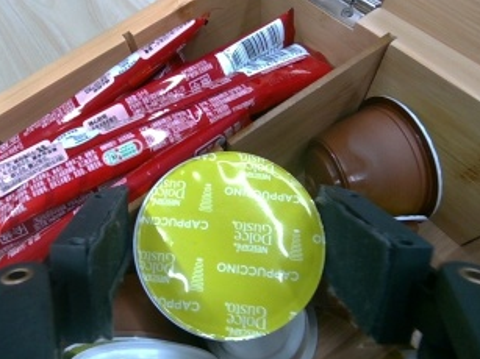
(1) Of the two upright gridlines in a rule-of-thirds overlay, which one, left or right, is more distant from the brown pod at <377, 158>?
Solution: left
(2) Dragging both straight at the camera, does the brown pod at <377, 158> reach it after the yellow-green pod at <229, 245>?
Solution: yes
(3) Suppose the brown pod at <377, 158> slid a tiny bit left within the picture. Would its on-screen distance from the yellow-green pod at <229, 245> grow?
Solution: no
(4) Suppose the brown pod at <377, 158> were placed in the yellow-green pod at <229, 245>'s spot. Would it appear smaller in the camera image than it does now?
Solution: no
